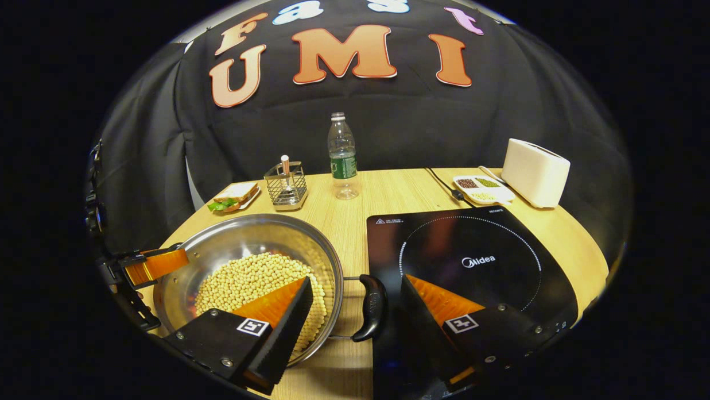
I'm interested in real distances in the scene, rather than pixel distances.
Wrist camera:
How much distance lies between pixel (250,87) and pixel (394,134), point to point? -> About 57.0 cm.
How much distance lies between pixel (401,99) and pixel (313,141), point to point? -> About 34.6 cm.
How much distance lies between pixel (235,157) and pixel (356,192), point to point? -> About 54.5 cm.
Given pixel (250,87) and pixel (235,157), return the one farther from the camera. -> That would be pixel (235,157).
So how far away from us is pixel (313,141) in this picture? -> Looks like 59.6 cm.
